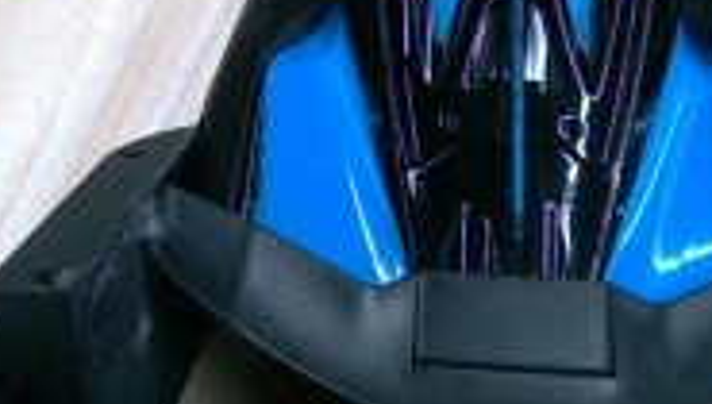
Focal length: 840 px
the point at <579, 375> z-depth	6.4 cm
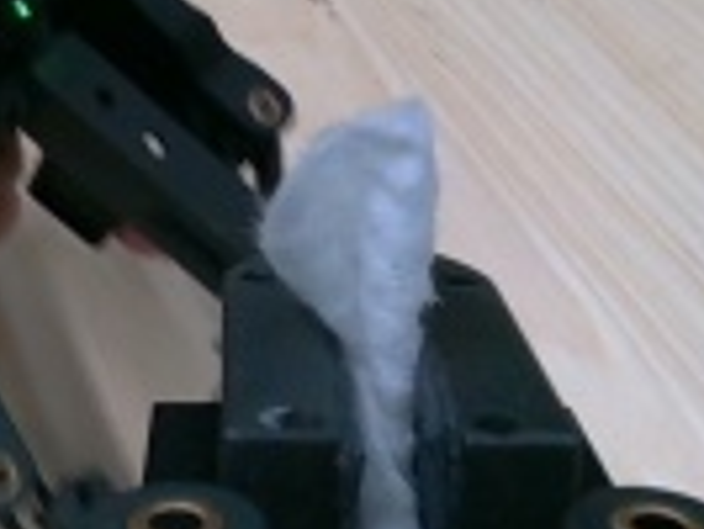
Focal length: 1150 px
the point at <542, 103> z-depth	30.3 cm
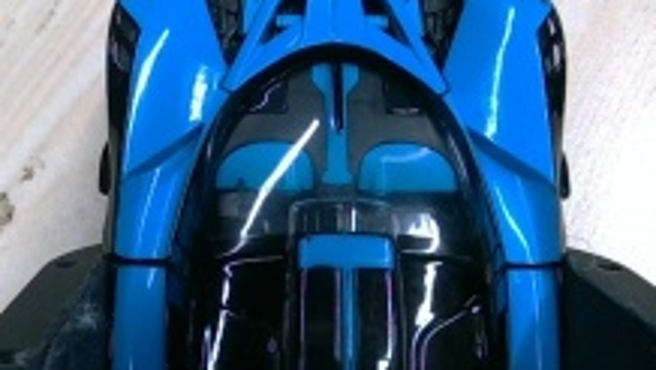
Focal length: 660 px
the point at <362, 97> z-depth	8.7 cm
